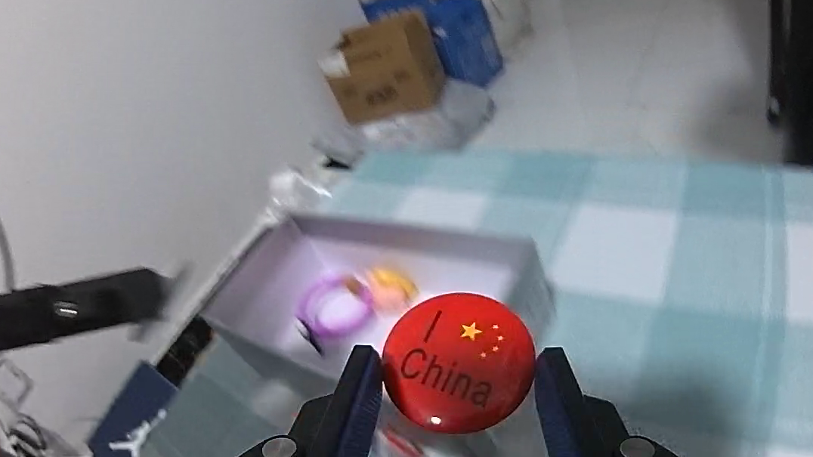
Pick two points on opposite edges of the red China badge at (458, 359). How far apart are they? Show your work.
True span ≈ 4.0 cm
Opposite edges: (458, 292), (458, 434)
Span in pixels = 434 − 292 = 142 px
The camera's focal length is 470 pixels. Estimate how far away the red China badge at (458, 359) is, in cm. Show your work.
Distance = focal length × true span ÷ span in pixels = 470 × 4.0 ÷ 142 = 13.2 cm
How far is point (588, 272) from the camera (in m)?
0.272
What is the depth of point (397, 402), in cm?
11.9
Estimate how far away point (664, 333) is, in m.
0.224
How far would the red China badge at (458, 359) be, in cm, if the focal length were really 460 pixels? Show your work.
Distance = focal length × true span ÷ span in pixels = 460 × 4.0 ÷ 142 = 13.0 cm
